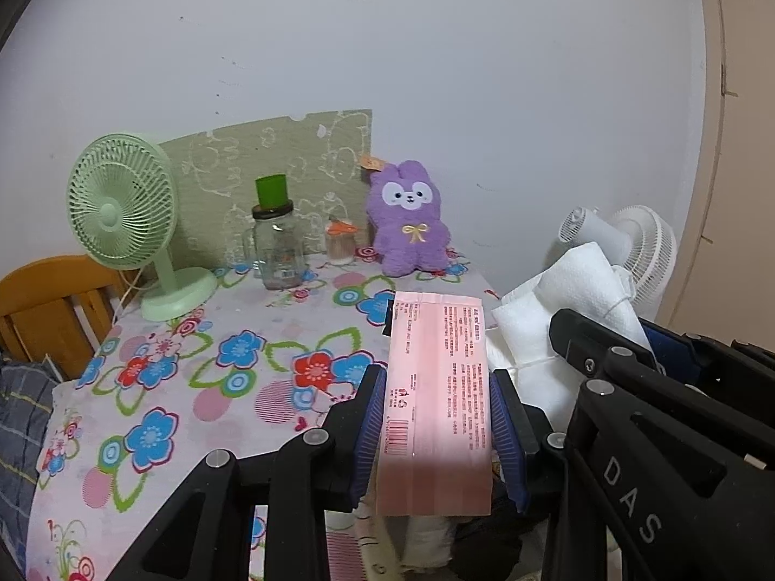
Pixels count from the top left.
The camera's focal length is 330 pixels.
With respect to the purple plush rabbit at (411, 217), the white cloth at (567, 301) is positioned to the right in the frame.
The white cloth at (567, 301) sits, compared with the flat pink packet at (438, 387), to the right in the photo.
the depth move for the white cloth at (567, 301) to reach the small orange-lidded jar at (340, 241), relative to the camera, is farther
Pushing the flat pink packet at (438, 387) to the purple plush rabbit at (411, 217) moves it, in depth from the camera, farther
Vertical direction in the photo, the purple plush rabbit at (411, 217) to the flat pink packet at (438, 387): down.
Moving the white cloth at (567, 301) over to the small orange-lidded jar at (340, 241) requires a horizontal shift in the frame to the left.
